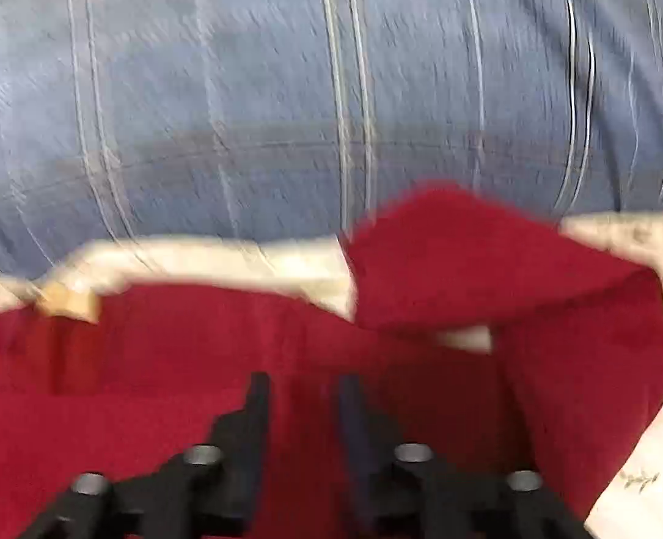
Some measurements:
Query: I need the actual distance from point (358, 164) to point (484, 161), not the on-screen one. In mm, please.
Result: 80 mm
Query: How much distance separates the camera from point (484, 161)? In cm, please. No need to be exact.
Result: 21 cm
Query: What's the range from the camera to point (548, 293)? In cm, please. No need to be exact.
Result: 16 cm
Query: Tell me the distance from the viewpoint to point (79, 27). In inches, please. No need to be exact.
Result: 6 in
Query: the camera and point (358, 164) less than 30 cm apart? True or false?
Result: true
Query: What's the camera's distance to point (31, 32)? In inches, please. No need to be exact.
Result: 6 in
